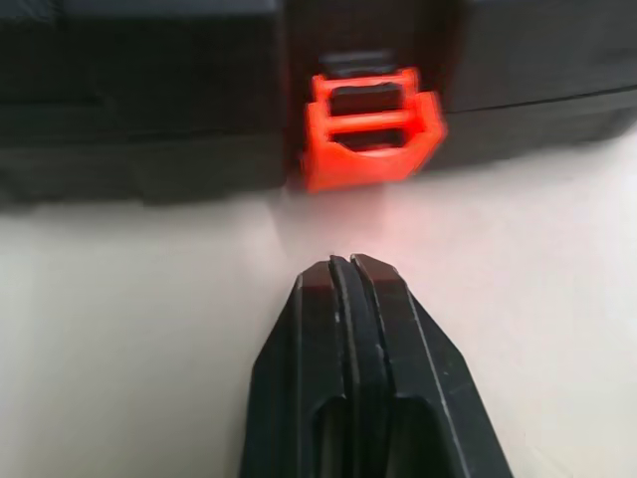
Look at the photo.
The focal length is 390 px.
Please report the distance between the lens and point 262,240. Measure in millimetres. The depth is 104 mm.
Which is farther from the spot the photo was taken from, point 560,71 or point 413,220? point 413,220
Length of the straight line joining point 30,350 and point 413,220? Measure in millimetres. I get 99 mm.
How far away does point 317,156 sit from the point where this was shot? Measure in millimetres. The depth is 82 mm.
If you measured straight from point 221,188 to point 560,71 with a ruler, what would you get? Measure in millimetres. About 85 mm apart.
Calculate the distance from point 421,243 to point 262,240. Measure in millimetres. Roughly 43 mm in a straight line.
